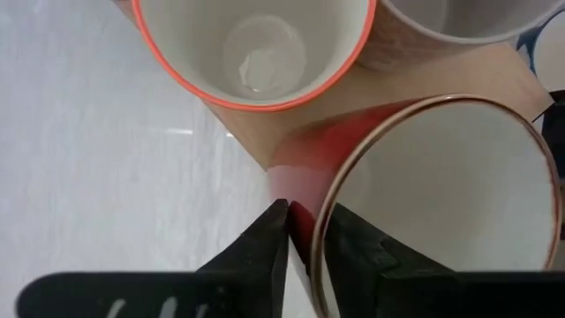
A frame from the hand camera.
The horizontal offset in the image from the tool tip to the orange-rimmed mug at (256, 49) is 3 centimeters to the left.
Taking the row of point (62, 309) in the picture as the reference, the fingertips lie above it.
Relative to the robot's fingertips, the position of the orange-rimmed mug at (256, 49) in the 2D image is higher.
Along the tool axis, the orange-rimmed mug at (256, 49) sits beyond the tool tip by 12 centimeters.
